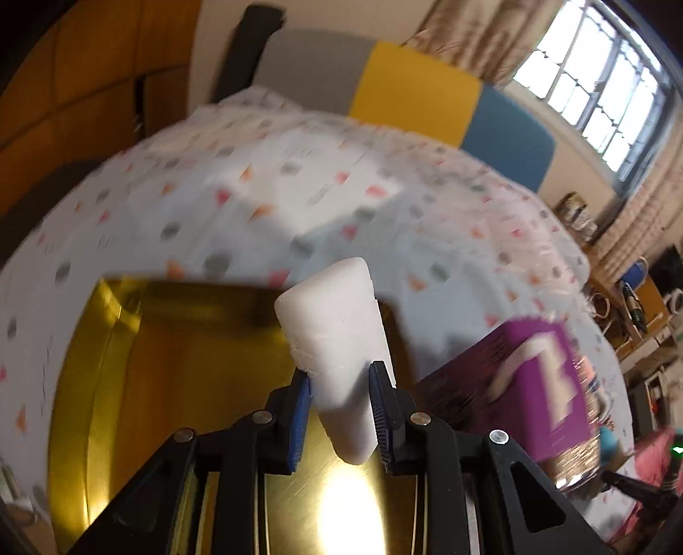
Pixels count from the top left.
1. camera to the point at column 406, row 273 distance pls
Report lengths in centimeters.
33.7 centimetres
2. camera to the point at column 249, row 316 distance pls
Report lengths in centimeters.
22.9 centimetres
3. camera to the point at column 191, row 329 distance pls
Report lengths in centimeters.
21.4 centimetres
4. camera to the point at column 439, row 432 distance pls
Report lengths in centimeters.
6.6 centimetres
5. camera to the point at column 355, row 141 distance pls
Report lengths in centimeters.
58.3 centimetres
